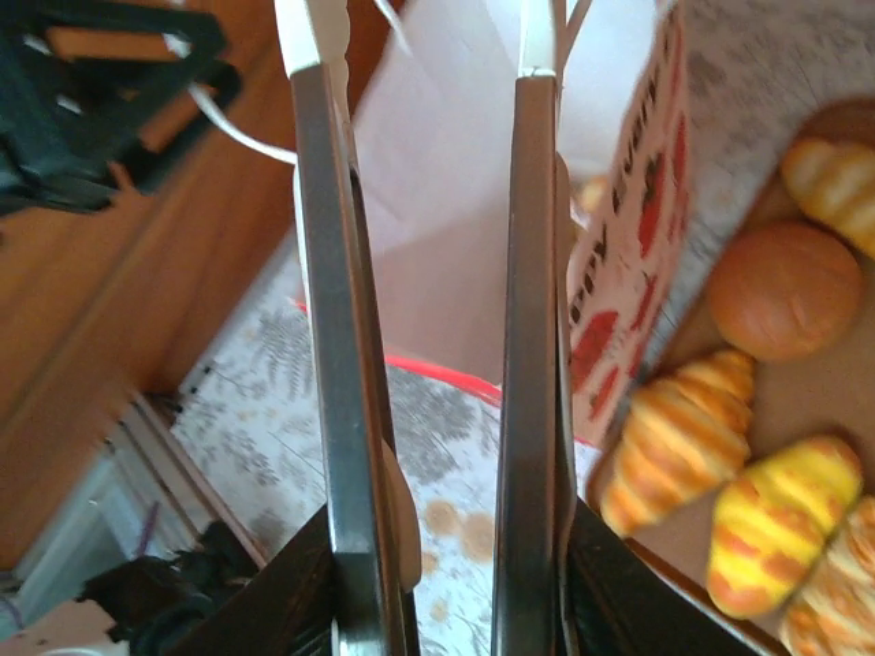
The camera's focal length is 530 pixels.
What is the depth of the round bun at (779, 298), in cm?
35.3
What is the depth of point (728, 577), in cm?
32.3
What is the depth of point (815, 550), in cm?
30.9
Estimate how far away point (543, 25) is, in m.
0.094
